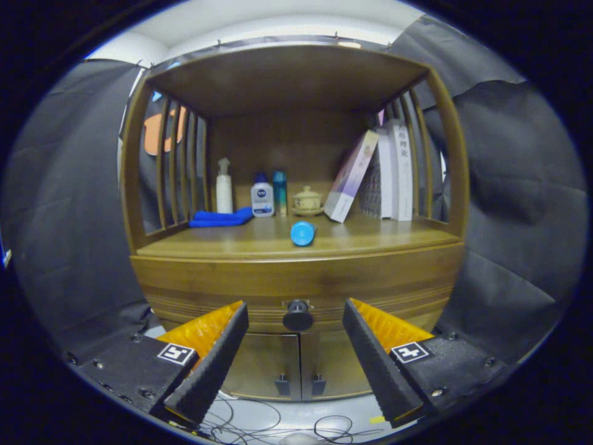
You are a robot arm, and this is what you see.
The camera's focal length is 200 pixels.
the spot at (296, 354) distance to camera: 10.5 in
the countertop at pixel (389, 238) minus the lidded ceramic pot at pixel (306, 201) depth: -8.5 in
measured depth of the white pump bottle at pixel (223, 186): 20.5 in
